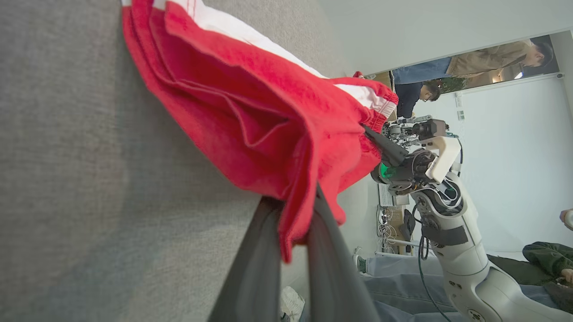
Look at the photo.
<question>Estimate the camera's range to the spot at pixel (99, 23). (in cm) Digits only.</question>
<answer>9.0</answer>
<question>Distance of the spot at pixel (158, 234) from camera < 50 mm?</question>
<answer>no</answer>
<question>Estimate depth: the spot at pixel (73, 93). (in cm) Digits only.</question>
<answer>8.2</answer>
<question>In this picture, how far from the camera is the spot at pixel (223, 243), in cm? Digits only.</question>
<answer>15.1</answer>
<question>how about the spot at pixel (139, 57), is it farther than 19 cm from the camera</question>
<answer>no</answer>
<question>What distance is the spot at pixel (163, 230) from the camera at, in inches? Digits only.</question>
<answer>4.5</answer>
